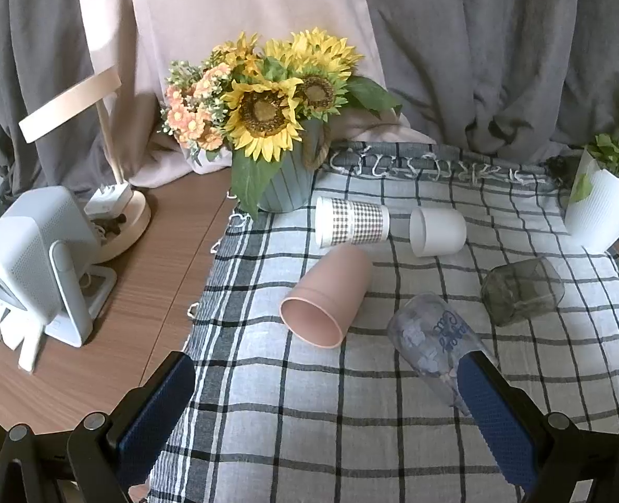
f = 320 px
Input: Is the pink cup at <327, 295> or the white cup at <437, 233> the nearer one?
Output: The pink cup.
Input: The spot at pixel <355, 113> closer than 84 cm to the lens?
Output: Yes.
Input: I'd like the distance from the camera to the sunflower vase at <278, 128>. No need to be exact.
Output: 33 cm.
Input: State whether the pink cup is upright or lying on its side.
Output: Lying on its side
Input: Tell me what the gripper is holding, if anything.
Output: The gripper is open and isn't holding anything.
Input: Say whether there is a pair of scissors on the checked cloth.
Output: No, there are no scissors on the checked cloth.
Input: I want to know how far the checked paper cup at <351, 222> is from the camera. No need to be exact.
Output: 40 cm.
